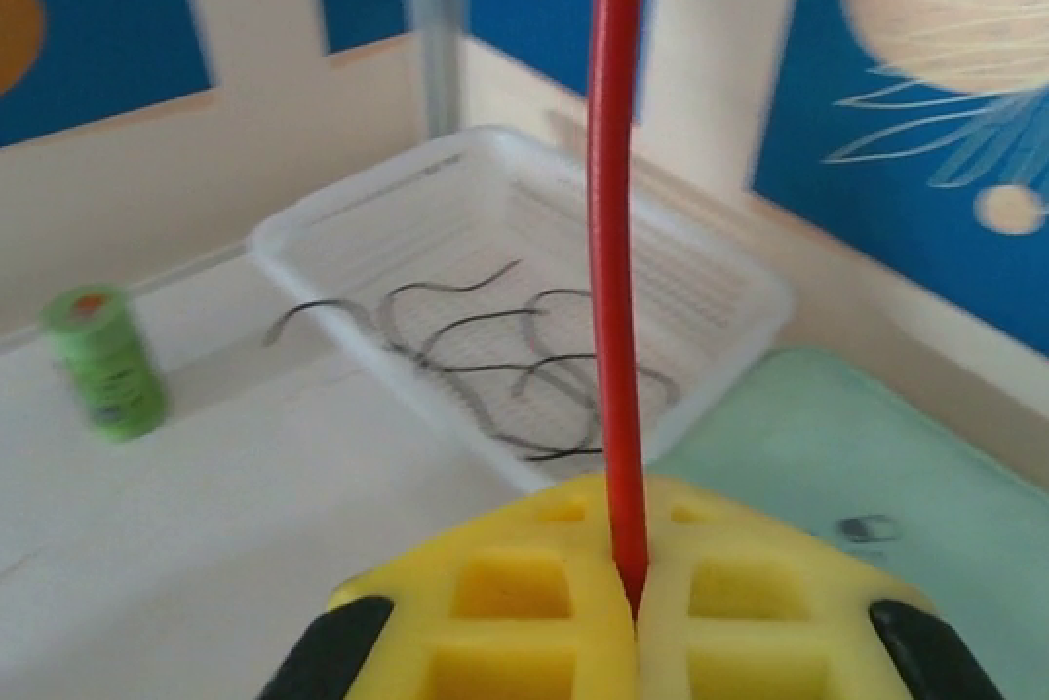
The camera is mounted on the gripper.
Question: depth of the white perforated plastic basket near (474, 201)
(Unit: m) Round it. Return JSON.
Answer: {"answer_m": 0.72}

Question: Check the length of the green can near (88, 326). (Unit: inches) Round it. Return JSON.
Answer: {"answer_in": 5}

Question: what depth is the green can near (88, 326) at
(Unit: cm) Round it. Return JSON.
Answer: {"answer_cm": 48}

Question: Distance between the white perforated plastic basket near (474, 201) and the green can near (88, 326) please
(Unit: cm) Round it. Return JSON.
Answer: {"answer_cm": 33}

